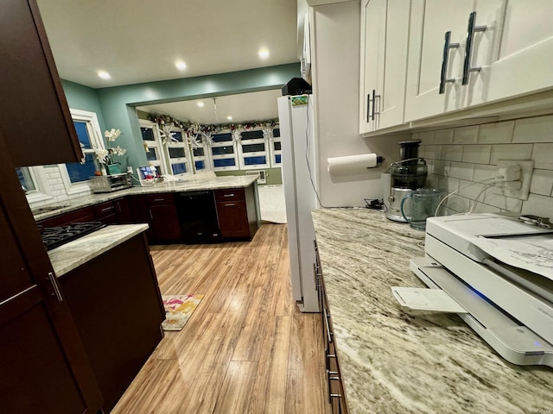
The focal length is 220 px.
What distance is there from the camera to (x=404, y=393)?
41 centimetres

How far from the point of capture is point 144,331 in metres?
1.55

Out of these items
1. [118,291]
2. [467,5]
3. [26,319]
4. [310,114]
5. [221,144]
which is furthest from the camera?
[221,144]

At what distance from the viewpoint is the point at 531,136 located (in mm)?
709

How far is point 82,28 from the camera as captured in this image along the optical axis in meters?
2.16

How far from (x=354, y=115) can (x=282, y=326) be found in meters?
1.67

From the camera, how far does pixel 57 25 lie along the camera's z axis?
2.06 metres

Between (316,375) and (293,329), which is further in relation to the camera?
(293,329)

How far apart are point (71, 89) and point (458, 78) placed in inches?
186

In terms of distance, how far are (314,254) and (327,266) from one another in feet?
3.21

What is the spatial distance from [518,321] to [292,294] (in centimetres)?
169

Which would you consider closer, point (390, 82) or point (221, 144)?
point (390, 82)

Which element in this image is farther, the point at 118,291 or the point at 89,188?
the point at 89,188

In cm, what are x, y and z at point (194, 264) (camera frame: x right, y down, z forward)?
(-107, 75, 288)

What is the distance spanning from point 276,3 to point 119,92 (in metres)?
3.17

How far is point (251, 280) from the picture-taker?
2418 millimetres

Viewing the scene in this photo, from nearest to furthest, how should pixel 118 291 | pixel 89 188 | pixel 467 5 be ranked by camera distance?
pixel 467 5 → pixel 118 291 → pixel 89 188

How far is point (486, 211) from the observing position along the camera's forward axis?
0.90m

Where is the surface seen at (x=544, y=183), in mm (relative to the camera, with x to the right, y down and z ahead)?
(838, -74, 688)

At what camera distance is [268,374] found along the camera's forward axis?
1.39 metres

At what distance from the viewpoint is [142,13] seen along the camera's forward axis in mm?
2006

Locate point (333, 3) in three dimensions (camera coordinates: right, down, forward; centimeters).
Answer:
(35, -124, 133)

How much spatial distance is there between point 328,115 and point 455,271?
1.19 meters
